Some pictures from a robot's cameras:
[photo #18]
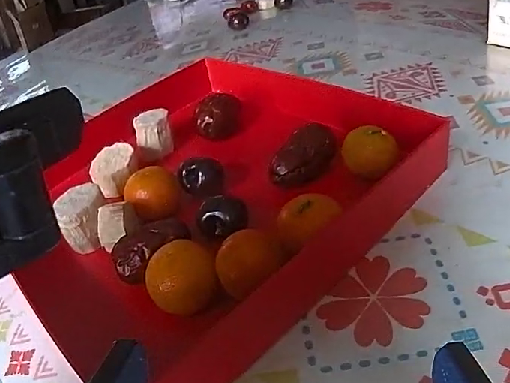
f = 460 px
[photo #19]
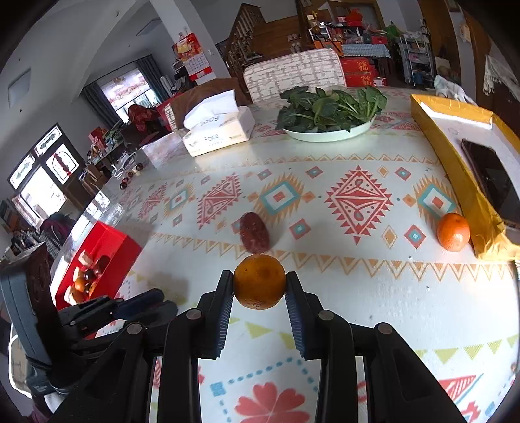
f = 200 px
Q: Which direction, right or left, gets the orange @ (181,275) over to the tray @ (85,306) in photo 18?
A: left
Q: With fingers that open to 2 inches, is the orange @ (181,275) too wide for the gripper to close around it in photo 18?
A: No
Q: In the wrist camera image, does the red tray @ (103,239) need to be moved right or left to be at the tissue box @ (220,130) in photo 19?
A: right
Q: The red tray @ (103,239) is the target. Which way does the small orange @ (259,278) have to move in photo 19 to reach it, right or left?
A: left
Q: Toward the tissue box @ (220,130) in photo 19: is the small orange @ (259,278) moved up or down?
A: up
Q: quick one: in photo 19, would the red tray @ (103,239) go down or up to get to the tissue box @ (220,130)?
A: up
